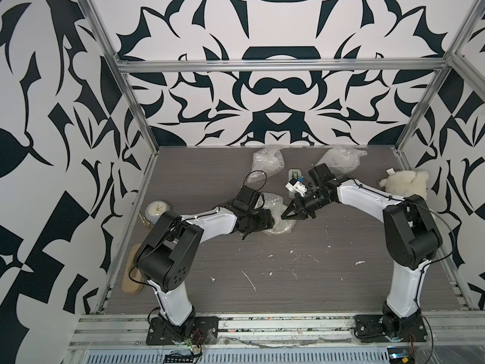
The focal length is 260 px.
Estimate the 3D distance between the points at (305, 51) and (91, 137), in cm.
77.8
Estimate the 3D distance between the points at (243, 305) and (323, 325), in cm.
24.5
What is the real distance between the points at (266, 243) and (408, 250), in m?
0.51
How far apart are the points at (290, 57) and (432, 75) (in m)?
0.55
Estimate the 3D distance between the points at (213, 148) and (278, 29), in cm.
60.0
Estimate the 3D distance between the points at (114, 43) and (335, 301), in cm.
113.3
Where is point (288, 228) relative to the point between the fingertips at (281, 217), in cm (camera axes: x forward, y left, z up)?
1.5, -2.5, -3.9
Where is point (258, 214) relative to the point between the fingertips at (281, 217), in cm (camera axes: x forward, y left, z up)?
-1.5, 7.7, 1.5
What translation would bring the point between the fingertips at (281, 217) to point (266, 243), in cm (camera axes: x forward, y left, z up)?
4.6, 5.0, -9.8
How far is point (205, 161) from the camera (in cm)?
121.9
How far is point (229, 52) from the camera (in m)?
0.93
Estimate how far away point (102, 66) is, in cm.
89.4
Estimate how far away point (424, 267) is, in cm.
55.9
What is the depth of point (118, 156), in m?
0.99
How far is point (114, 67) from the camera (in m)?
0.93
